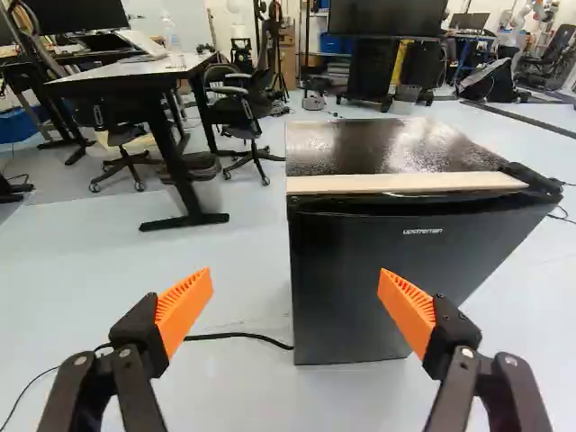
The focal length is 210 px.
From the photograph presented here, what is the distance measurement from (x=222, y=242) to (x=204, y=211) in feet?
0.879

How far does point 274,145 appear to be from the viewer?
239.0 cm

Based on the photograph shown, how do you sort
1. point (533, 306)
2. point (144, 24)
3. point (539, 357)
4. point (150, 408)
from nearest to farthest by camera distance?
point (150, 408) < point (539, 357) < point (533, 306) < point (144, 24)

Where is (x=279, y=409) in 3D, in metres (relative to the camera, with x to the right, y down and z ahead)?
(-0.058, 0.605, 0.700)

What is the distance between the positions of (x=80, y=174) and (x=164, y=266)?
1.558m

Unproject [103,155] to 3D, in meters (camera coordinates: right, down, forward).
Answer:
(-1.909, -0.694, 2.084)

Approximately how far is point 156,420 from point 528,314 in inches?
60.16

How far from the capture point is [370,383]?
2.516 feet

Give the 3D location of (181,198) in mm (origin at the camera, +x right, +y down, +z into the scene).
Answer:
(-626, -145, 1158)

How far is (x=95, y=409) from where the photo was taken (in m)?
0.093

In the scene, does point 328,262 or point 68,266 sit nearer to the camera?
point 328,262

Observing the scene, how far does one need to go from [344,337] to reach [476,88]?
557.5cm

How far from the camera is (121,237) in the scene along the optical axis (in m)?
1.255

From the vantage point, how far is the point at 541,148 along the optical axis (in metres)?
2.568

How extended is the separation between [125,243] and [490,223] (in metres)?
1.579

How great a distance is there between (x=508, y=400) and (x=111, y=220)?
5.976 ft

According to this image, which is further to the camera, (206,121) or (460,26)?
(460,26)

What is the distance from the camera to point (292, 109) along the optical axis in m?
3.555

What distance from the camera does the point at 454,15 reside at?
4279mm

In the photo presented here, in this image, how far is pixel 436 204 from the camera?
0.360 metres

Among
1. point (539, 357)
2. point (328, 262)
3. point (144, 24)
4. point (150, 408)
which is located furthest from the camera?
point (144, 24)

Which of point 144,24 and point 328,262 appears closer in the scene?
point 328,262

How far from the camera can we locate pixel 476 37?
4.236 m
